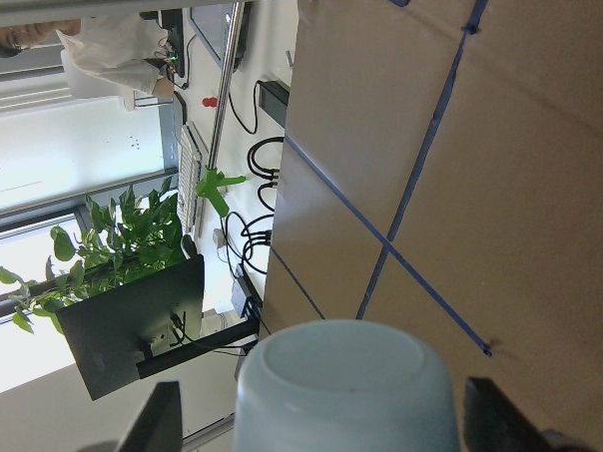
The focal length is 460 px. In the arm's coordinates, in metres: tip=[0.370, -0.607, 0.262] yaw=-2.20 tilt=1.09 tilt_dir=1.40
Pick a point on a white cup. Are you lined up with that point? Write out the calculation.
White cup: pixel (335, 391)
Where the gripper would land if lowered vertically: (319, 389)
Error right in the image ≈ 0.024 m
Error up in the image ≈ 0.031 m
Image right, in the arm's axes = (cos(yaw), sin(yaw)) = (cos(-2.20), sin(-2.20)) = (-0.589, -0.808)
Image up, in the arm's axes = (-sin(yaw), cos(yaw)) = (0.808, -0.589)
Move = error right × image right + error up × image up = 0.024 × (-0.589, -0.808) + 0.031 × (0.808, -0.589) = (0.011, -0.038) m
Target = tip + move = (0.370, -0.607) + (0.011, -0.038) = (0.381, -0.645) m
Length of the move = √(0.011² + (-0.038)²) = 0.040 m
Lined up (within 0.02 m)? 0.040 ≥ 0.02, so no
